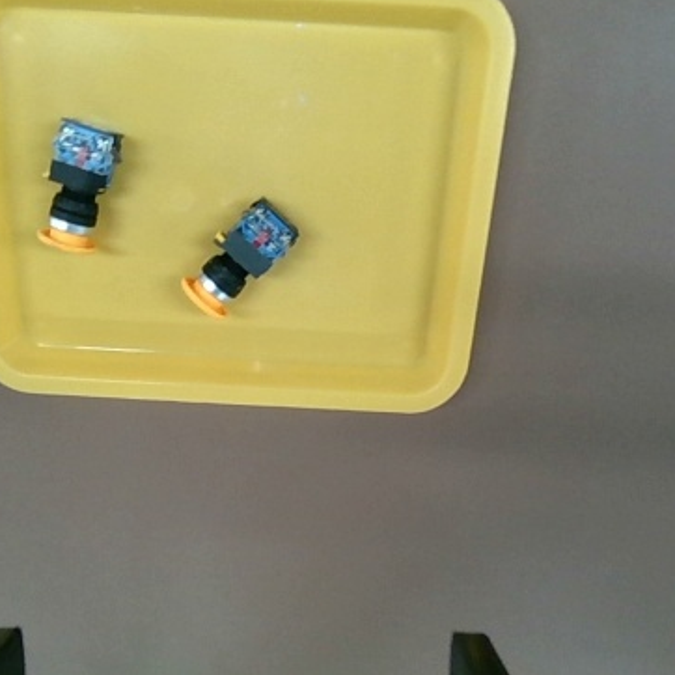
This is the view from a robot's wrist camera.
For the fingertips to be even with the yellow tray located at <332, 94>, the arm must advance 30.9 centimetres.
In my own camera frame, to point at the yellow tray located at <332, 94> I have to go up.
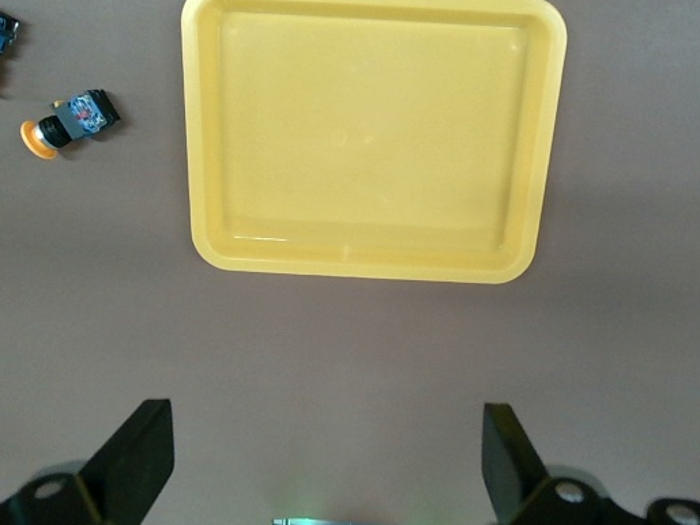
For the fingertips to be even with the yellow tray located at <369, 125>, the arm must advance 35.5 centimetres.
In my own camera frame, to point at the yellow tray located at <369, 125> I have to go up.
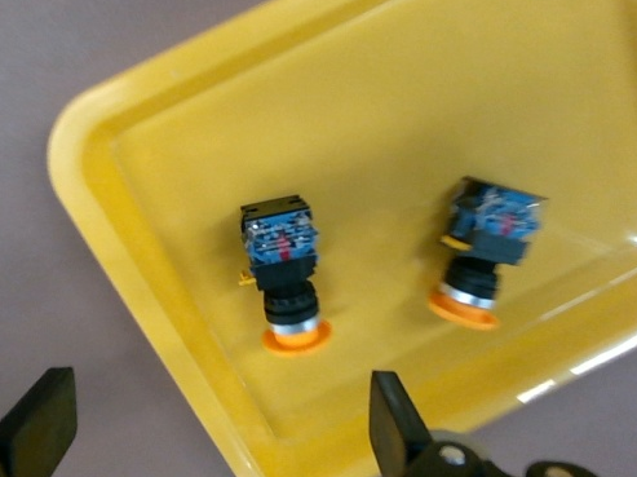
For the fingertips to be even with the yellow-orange cap located at <472, 317>, the arm must advance 10.5 centimetres.
In my own camera frame, to point at the yellow tray located at <495, 45> I have to go up.
